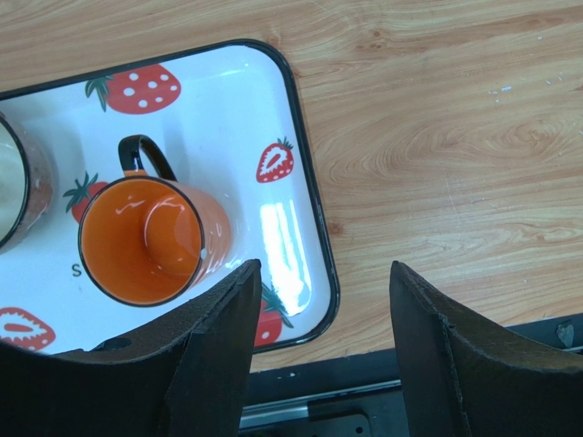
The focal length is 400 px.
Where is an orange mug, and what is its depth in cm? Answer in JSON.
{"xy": [155, 223], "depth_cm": 34.3}
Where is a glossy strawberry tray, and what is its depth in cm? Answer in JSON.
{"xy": [207, 98], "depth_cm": 34.7}
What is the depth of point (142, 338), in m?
0.077
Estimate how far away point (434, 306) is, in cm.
9.8
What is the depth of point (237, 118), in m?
0.348
